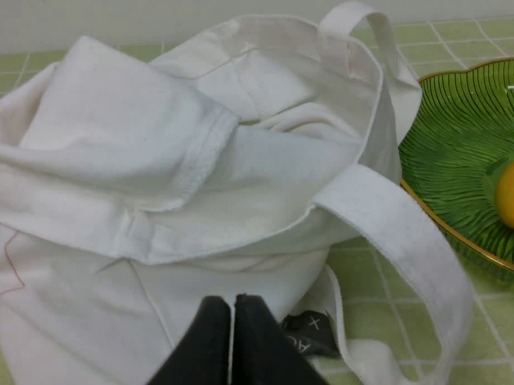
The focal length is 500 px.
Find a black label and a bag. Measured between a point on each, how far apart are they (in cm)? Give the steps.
Black label: at (308, 335), depth ≈ 24.9 cm
Bag: at (173, 184), depth ≈ 21.3 cm
Offset in the image plane ≈ 9.6 cm
Depth offset = 24.9 − 21.3 = 3.6 cm
Total distance = √(offset in the image plane² + depth offset²) = √(9.6² + 3.6²) = 10.3 cm
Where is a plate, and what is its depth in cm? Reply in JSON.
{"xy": [465, 129], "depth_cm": 38.0}
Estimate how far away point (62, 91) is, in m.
0.23
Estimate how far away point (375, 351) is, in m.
0.23
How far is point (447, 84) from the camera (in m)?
0.38
